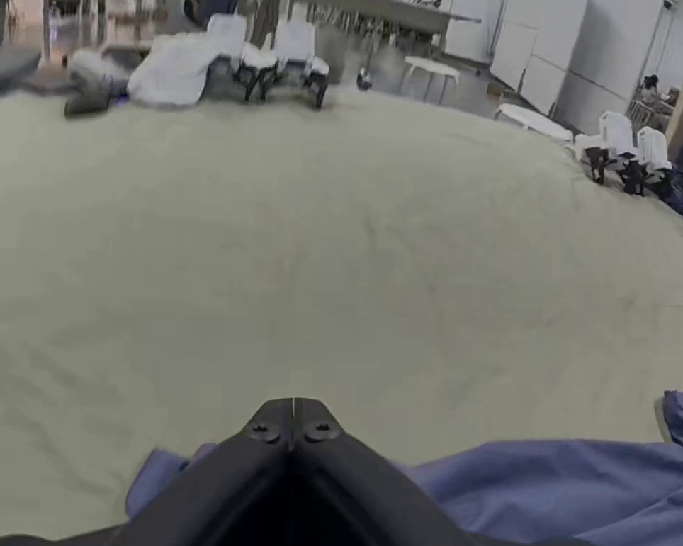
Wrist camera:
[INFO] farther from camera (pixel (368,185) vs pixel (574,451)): pixel (368,185)
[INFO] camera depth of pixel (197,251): 38.1 cm
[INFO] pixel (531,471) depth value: 24.7 cm
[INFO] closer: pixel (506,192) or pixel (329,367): pixel (329,367)
